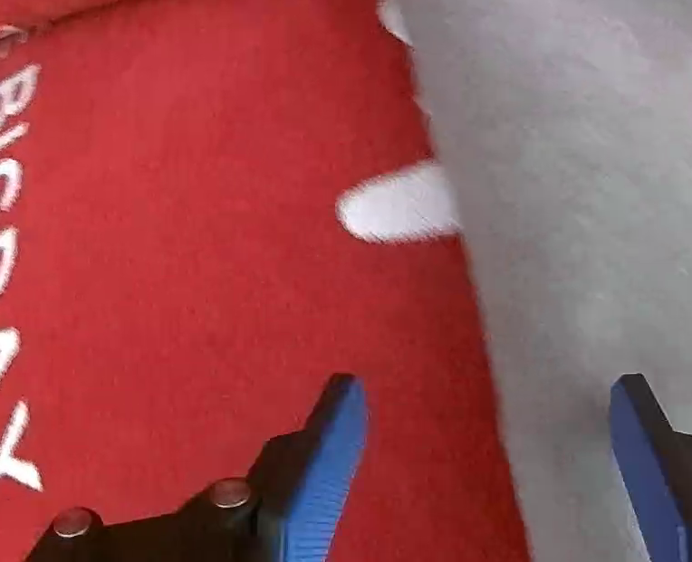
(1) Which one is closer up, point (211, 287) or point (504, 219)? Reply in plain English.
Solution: That's point (504, 219).
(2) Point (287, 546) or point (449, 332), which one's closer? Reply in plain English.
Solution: Point (287, 546), it seems.
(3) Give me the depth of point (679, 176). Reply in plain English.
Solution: 14 centimetres, roughly.
